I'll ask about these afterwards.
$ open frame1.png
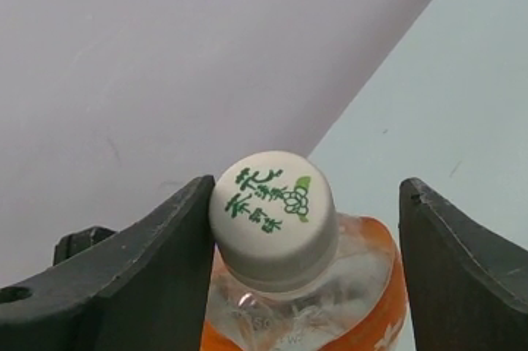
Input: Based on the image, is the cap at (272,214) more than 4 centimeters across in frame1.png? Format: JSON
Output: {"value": false}
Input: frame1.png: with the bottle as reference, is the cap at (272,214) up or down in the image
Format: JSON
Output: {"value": "up"}
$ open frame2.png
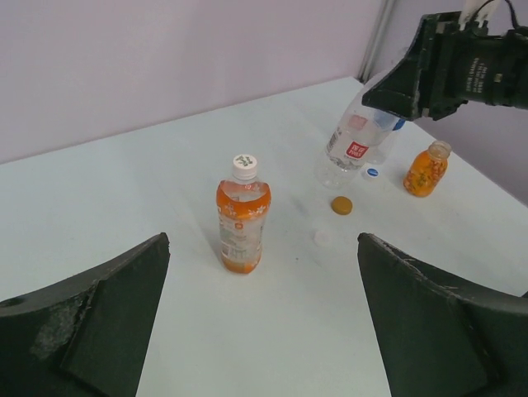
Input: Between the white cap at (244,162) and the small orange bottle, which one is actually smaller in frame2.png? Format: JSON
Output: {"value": "white cap"}
